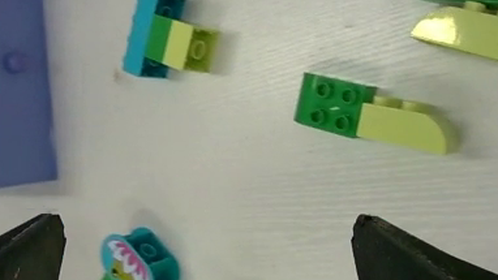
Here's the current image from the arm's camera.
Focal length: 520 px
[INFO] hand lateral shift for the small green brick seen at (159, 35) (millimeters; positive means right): -34
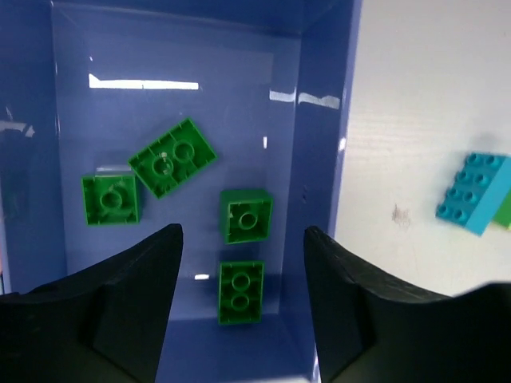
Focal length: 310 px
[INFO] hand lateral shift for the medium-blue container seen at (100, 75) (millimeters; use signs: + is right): -91
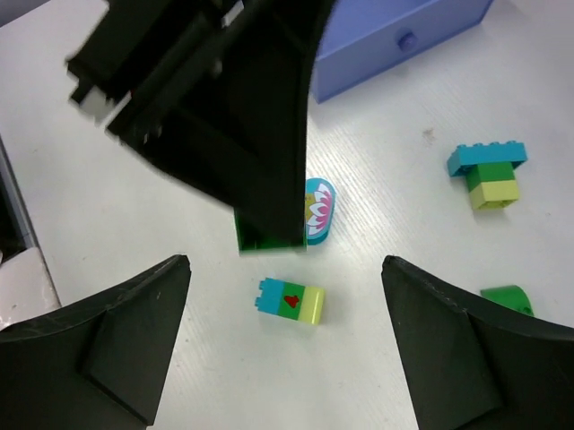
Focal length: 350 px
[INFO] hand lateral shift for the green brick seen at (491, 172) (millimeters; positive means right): 196
